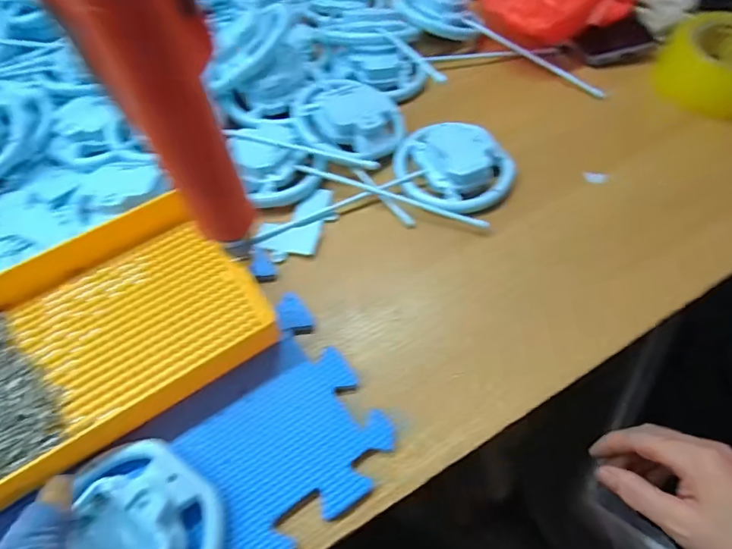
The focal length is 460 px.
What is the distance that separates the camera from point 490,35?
52.0cm

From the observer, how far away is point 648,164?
1.419 ft

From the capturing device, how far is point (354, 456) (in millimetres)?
286

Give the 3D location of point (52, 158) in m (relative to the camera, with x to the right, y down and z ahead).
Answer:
(-0.305, -0.113, 0.444)

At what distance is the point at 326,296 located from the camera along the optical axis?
357 mm

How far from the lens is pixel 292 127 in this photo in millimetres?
422

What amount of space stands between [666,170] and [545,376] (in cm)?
25.2

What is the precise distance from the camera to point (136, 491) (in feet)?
0.84

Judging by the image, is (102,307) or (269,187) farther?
(269,187)

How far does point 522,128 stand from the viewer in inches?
18.21

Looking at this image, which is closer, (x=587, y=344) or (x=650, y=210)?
(x=587, y=344)

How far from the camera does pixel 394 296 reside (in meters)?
0.36

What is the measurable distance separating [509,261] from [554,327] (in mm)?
64

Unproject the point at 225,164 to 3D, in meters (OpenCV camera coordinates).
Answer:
(-0.067, -0.052, 0.217)

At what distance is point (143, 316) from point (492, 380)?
10.05 inches

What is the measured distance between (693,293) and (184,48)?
14.84 inches

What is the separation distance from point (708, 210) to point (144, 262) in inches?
18.60

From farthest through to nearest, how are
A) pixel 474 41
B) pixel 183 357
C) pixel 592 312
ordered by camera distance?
pixel 474 41, pixel 592 312, pixel 183 357

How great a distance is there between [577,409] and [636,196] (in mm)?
408

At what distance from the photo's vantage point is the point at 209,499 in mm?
264

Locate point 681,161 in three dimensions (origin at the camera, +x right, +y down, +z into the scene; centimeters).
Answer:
(29.8, -10.7, 43.1)

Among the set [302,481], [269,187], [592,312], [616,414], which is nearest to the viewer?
[302,481]
